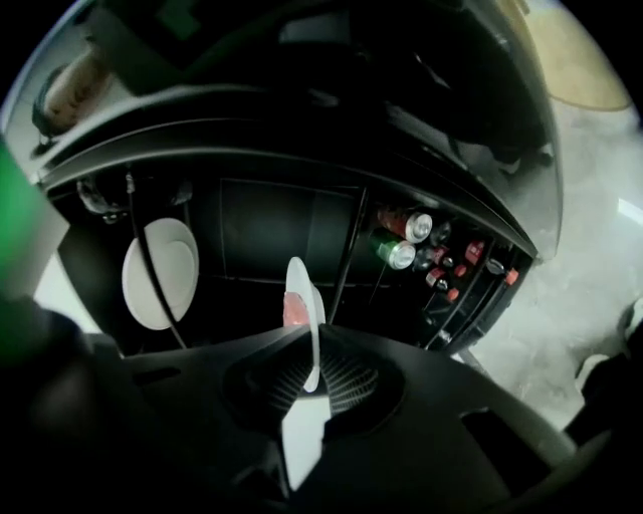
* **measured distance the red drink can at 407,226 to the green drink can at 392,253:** 0.061m
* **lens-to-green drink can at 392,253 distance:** 0.280m
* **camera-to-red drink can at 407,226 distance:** 0.246m
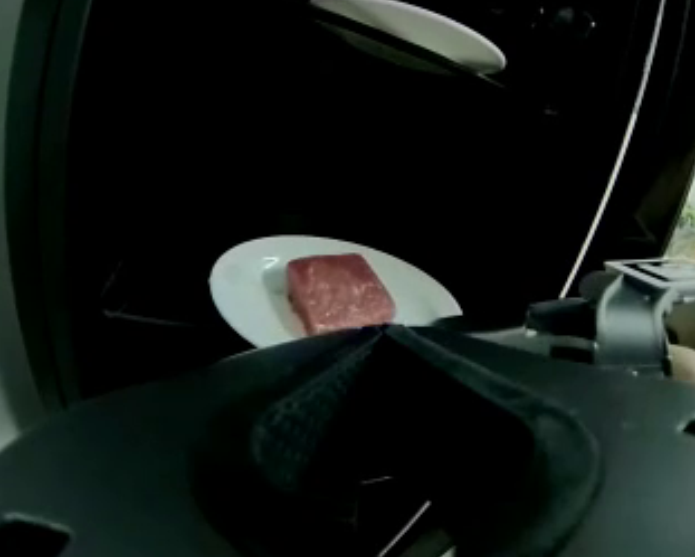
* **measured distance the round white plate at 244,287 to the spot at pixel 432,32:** 0.210m
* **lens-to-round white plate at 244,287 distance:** 0.243m
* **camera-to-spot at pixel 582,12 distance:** 0.168m
